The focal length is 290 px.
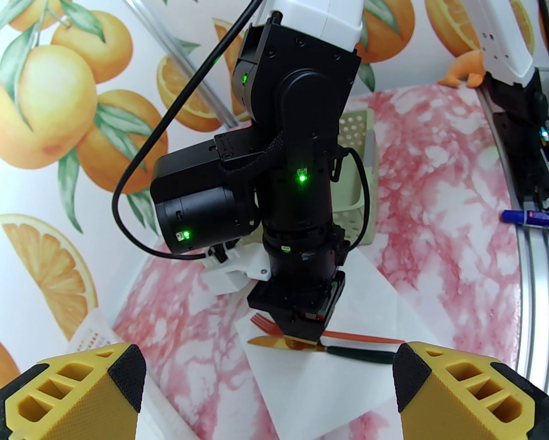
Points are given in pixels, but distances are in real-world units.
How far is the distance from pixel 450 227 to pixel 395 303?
0.120m

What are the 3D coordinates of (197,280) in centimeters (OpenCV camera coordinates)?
(-12.5, 10.4, 49.5)

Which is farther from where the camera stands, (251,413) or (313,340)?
(251,413)

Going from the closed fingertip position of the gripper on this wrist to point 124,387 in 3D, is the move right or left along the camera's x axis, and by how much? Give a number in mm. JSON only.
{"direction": "left", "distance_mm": 43}

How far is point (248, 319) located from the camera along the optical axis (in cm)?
38.3

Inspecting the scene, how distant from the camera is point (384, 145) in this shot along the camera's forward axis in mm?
460

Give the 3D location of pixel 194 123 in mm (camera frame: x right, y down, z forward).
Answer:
(-216, -288, 802)

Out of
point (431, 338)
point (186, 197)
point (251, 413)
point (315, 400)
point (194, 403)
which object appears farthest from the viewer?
point (194, 403)

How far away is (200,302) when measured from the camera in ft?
1.492

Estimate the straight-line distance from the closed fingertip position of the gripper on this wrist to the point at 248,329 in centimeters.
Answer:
29.9

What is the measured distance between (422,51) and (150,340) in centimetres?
83.1

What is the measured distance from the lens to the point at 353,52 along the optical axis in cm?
14.3

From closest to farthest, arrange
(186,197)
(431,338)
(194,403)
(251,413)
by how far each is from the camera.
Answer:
(186,197), (431,338), (251,413), (194,403)

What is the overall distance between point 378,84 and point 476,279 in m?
0.554

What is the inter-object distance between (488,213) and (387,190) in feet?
0.528

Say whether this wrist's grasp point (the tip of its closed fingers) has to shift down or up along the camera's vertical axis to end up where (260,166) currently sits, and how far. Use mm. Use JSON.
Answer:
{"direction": "up", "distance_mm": 78}

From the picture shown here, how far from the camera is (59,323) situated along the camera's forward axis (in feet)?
1.538

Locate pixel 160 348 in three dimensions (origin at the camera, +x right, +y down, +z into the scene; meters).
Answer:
(-0.183, 0.216, 0.433)

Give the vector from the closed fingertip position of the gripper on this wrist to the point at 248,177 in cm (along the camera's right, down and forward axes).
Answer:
(-0.6, -7.2, 8.4)

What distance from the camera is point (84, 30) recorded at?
481 mm

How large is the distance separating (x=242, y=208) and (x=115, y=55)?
0.685 metres

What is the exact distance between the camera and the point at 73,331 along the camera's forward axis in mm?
495

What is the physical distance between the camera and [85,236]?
54.6 cm

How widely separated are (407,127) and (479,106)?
16.4 cm

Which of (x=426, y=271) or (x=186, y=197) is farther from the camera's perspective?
(x=426, y=271)

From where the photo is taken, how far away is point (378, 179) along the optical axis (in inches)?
16.47

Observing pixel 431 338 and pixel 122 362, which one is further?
pixel 431 338
